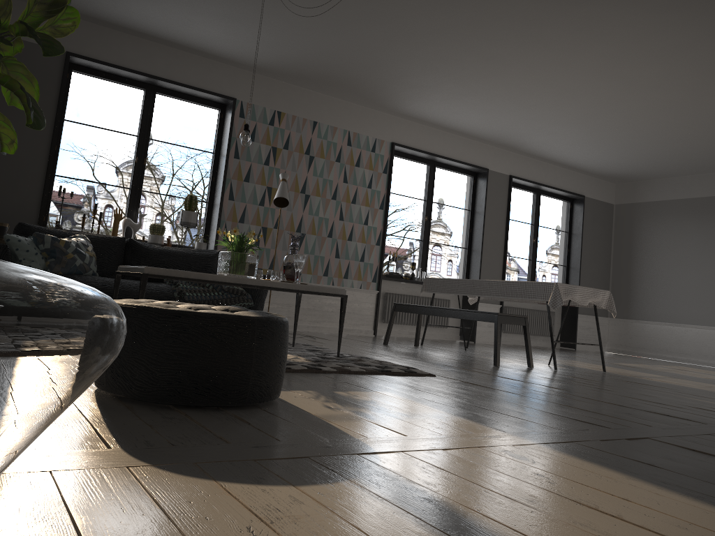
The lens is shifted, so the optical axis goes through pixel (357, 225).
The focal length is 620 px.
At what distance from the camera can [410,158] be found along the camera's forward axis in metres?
8.85

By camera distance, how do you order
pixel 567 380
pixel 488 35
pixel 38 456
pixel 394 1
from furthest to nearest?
pixel 488 35, pixel 394 1, pixel 567 380, pixel 38 456

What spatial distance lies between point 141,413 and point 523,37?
492cm

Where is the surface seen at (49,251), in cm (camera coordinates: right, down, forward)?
(-237, 20, 476)

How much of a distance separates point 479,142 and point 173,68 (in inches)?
183

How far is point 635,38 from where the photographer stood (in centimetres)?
550

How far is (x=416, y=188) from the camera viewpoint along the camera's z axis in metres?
48.2

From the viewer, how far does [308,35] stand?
6.17 metres

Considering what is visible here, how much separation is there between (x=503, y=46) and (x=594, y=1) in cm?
111

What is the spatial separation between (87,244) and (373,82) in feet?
12.2

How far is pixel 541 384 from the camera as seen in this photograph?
419cm

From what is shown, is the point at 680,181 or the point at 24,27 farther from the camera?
the point at 680,181

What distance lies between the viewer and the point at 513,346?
30.2 ft

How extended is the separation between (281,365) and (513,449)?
0.91m

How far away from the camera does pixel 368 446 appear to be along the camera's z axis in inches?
72.8

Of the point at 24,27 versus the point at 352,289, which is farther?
the point at 352,289

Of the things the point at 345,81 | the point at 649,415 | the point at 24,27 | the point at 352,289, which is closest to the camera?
the point at 24,27

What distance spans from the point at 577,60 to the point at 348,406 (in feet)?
15.8

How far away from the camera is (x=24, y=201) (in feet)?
19.6

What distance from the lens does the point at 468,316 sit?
5697 mm

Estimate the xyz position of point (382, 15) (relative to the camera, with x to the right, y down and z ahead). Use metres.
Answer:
(0.22, -1.90, 5.57)

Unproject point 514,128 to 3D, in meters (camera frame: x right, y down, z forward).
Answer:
(2.16, -1.34, 8.50)
